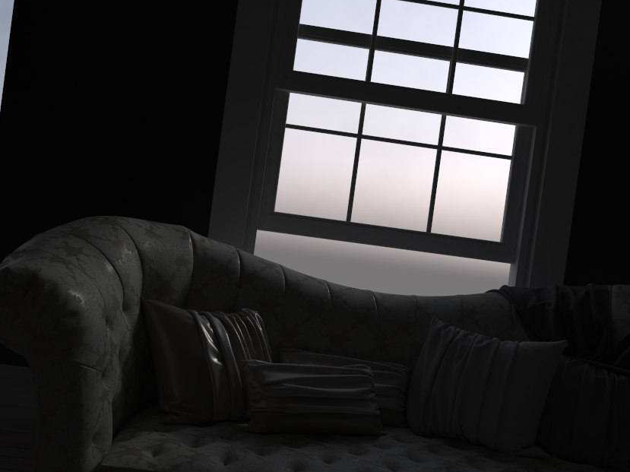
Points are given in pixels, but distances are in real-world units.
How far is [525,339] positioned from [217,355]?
134cm

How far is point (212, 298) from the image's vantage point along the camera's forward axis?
107 inches

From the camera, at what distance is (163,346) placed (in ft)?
7.75

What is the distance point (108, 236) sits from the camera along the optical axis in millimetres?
2354

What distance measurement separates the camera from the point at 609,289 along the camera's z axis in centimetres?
296

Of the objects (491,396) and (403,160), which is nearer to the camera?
(491,396)

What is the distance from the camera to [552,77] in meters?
3.59

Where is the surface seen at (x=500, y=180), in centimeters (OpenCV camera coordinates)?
(98, -29, 362)

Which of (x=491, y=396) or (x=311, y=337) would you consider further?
(x=311, y=337)

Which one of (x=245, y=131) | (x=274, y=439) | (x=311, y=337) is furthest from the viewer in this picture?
(x=245, y=131)

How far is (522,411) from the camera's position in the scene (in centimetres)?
248

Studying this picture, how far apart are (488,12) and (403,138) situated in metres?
0.78

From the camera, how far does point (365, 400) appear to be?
2.44 metres

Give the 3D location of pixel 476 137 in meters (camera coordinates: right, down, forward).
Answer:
(0.85, -0.51, 3.61)

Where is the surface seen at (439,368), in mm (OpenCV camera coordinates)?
(488, 519, 2648)

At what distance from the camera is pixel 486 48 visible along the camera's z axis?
3.57 meters

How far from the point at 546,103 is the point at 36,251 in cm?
267

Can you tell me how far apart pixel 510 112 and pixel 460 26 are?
51 cm

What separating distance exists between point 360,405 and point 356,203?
4.51 feet

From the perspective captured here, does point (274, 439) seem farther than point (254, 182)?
No

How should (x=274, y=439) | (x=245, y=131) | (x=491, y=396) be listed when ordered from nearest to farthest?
1. (x=274, y=439)
2. (x=491, y=396)
3. (x=245, y=131)

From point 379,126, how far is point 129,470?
89.8 inches

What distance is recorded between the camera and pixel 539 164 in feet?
11.7
